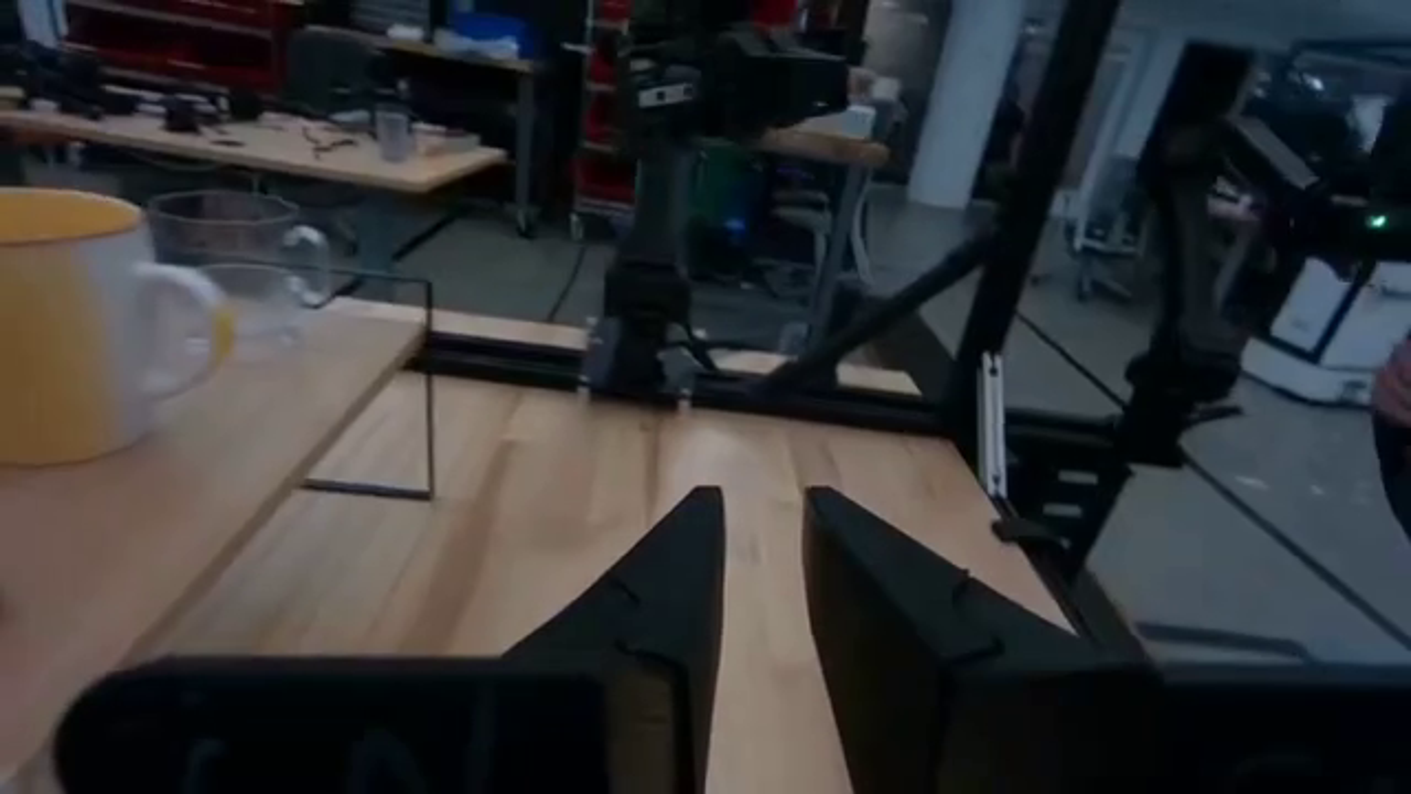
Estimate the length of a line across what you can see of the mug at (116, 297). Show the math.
Real size ≈ 11.2 cm
Opposite edges: (116, 199), (116, 448)
Size in the image = 448 - 199 = 249 px
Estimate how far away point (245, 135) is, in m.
2.24
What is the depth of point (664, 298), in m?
0.72
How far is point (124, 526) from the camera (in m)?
0.29
